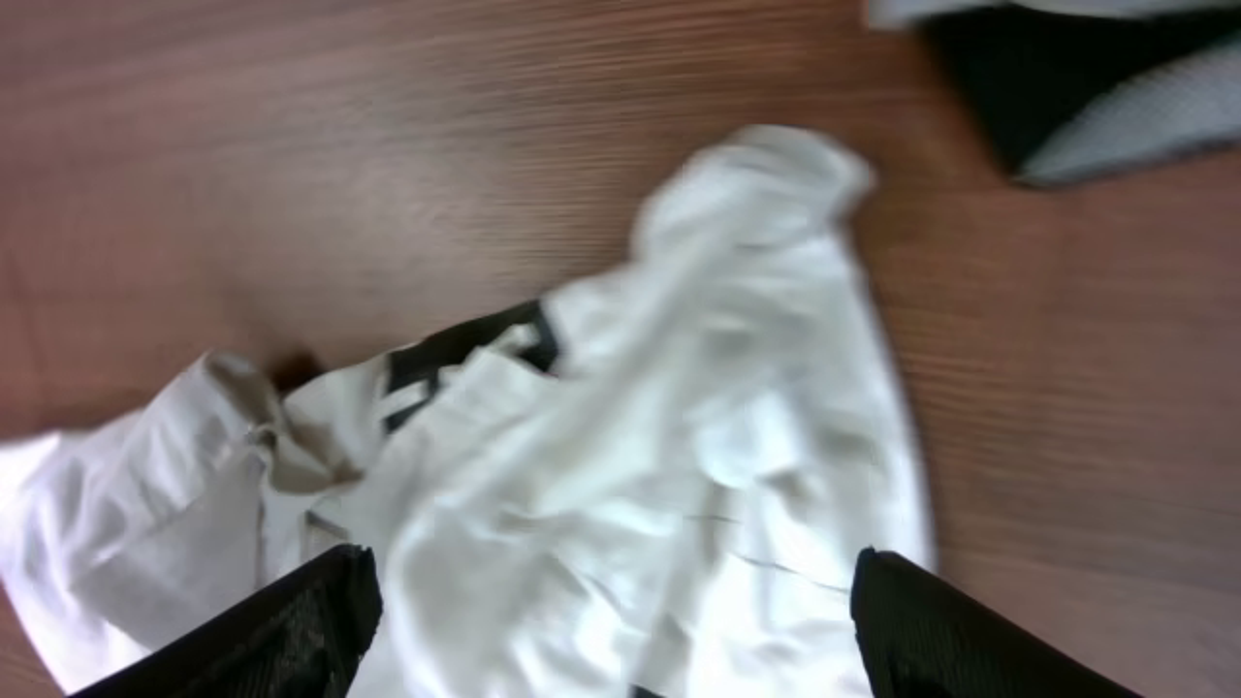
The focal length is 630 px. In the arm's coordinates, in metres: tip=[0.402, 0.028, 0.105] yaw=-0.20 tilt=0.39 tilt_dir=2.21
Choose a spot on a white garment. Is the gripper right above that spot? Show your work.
White garment: at (640, 507)
Going straight down, the gripper lands at: (707, 419)
Offset right in the image: about -0.020 m
Offset up in the image: about -0.029 m
Image right, in the arm's axes = (cos(yaw), sin(yaw)) = (cos(-0.20), sin(-0.20)) = (0.980, -0.199)
Image up, in the arm's axes = (-sin(yaw), cos(yaw)) = (0.199, 0.980)
Move = offset right * image right + offset up * image up = -0.020 * (0.980, -0.199) + (-0.029) * (0.199, 0.980) = (-0.025, -0.024) m
Goal = tip + move = (0.402, 0.028) + (-0.025, -0.024) = (0.377, 0.004) m
Distance to move = sqrt((-0.025)^2 + (-0.024)^2) = 0.035 m
Lined up (within 0.02 m)? 0.035 >= 0.02, so no
